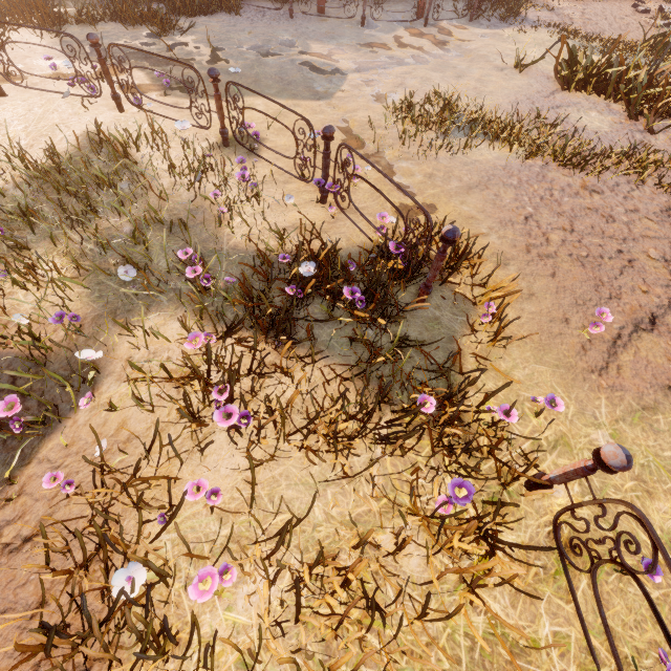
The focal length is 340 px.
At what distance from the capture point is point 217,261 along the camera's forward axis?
3.89m

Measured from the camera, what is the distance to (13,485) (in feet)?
8.53

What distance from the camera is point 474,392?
10.3 feet

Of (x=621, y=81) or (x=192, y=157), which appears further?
(x=621, y=81)

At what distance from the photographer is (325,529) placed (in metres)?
2.35

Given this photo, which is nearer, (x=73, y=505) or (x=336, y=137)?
(x=73, y=505)

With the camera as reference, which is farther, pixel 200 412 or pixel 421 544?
pixel 200 412

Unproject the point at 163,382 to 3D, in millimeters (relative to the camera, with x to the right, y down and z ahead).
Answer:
(-1607, 435, 3127)

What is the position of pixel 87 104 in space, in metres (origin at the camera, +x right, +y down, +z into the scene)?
(-4.11, -3.84, 5.57)

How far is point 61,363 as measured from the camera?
3.30 m

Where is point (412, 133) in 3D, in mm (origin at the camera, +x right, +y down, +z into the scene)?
(1365, -3574, 5941)

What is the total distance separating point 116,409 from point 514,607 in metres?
3.29

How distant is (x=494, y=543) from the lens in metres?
2.19

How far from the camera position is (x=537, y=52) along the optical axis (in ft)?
29.5

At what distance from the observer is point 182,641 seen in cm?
191

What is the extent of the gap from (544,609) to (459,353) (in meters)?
1.85

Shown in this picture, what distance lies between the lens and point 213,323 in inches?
126

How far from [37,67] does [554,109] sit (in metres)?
10.1

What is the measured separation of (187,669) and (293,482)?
1.11 meters

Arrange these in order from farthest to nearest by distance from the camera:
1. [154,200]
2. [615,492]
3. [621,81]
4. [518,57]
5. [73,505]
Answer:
[518,57], [621,81], [154,200], [615,492], [73,505]

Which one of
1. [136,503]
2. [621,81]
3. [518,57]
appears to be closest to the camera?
[136,503]

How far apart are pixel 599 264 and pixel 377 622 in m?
4.66

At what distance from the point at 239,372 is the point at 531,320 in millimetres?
3102
